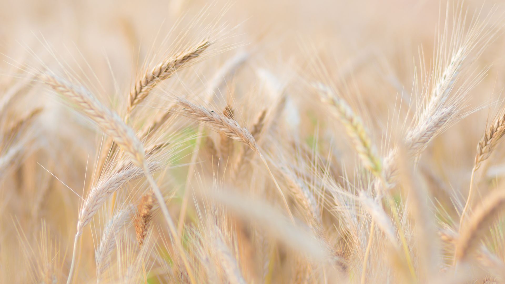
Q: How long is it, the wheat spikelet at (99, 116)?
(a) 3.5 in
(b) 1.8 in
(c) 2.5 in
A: (a)
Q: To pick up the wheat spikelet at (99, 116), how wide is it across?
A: 0.5 in
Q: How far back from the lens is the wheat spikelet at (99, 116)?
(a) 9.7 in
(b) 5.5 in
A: (a)
